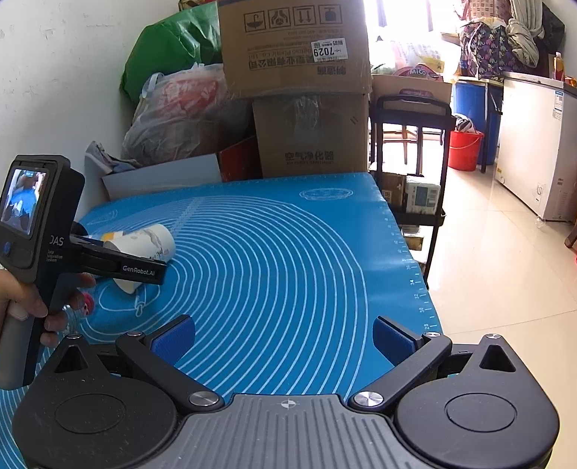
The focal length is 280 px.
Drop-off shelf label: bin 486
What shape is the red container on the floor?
It is a round bucket shape.

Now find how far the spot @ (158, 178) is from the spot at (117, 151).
27.9 cm

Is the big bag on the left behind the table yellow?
No, it's green.

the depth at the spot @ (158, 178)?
59.4 cm

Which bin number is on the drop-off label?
Bin 486

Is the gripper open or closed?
The gripper is open.

